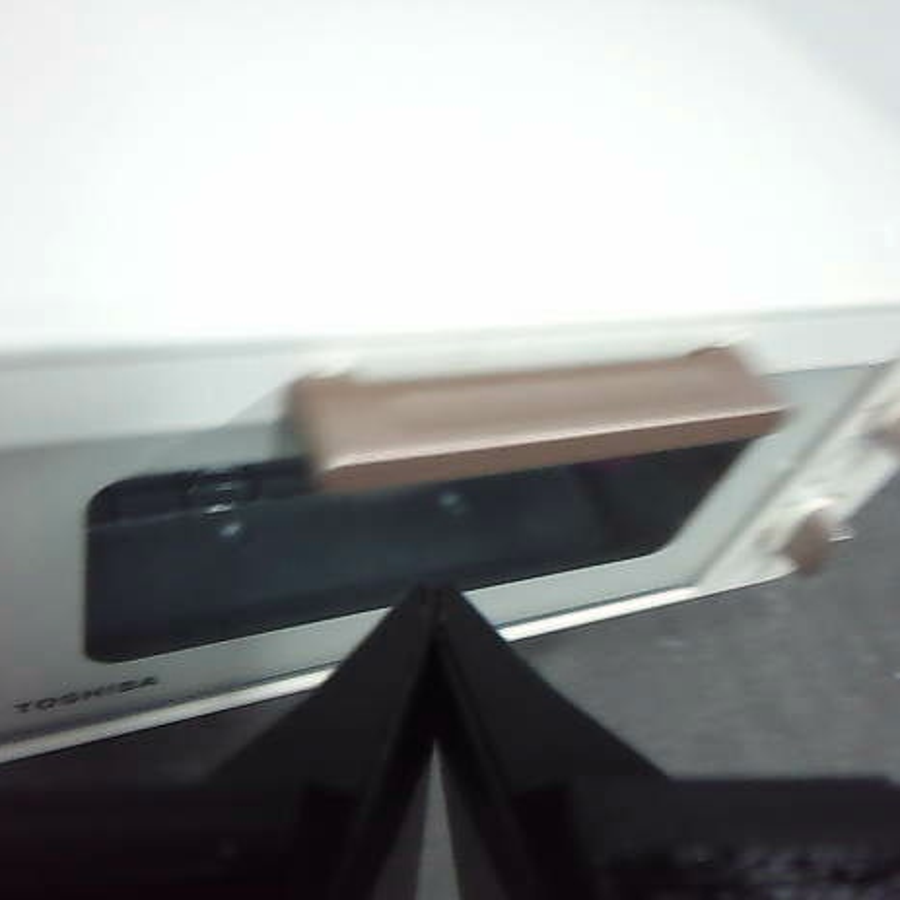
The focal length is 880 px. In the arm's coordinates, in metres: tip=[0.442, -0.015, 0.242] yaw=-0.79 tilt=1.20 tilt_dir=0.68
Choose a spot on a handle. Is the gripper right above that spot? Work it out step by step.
Handle: pixel (535, 415)
Going straight down, the gripper lands at: (411, 713)
Offset right in the image ~ 0.031 m
Offset up in the image ~ 0.085 m
Image right, in the arm's axes = (cos(yaw), sin(yaw)) = (cos(-0.79), sin(-0.79)) = (0.704, -0.710)
Image up, in the arm's axes = (-sin(yaw), cos(yaw)) = (0.710, 0.704)
Move = offset right * image right + offset up * image up = 0.031 * (0.704, -0.710) + 0.085 * (0.710, 0.704) = (0.082, 0.038) m
New position = tip + move = (0.442, -0.015) + (0.082, 0.038) = (0.524, 0.023) m
Distance to move = sqrt(0.082**2 + 0.038**2) = 0.090 m
Lined up (within 0.02 m)? 0.090 >= 0.02, so no
